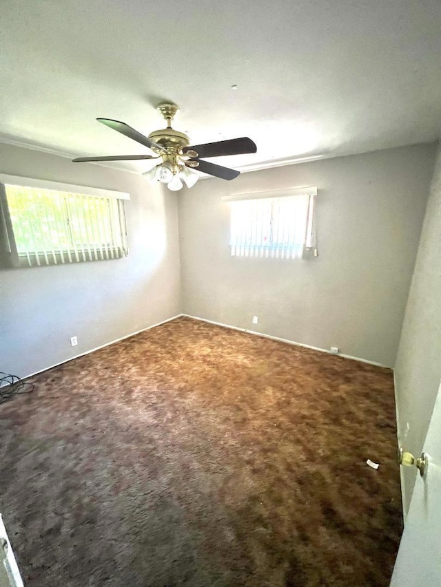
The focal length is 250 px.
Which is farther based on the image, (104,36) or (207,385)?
(207,385)

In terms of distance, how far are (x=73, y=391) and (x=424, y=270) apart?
3342 mm

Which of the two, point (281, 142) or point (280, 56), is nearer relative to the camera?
point (280, 56)

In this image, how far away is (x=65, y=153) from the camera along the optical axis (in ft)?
8.84

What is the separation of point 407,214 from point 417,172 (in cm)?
39

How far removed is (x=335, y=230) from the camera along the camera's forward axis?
289 cm

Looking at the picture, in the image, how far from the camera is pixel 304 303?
3.26m

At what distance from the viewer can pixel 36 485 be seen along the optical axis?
1.54 metres

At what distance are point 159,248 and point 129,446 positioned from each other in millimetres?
2870

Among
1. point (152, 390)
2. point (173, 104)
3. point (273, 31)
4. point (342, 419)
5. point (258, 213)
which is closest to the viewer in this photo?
point (273, 31)

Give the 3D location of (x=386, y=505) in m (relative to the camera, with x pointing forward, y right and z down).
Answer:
(1.42, 0.95, 1.21)

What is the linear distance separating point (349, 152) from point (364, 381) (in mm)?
2417

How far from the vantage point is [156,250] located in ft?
12.9

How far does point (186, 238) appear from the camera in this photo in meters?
4.20

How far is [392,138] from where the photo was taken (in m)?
2.22

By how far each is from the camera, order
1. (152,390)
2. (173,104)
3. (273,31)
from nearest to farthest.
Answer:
(273,31) < (173,104) < (152,390)

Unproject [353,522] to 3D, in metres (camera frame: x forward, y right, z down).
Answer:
(1.34, 0.71, 1.24)

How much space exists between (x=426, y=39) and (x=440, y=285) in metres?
1.20

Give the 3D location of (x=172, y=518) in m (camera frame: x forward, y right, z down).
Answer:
(1.36, -0.26, 1.24)

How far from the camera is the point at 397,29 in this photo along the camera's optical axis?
3.35 ft

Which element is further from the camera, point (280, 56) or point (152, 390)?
point (152, 390)

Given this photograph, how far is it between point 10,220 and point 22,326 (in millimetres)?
1072

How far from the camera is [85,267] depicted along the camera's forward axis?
3.08 meters
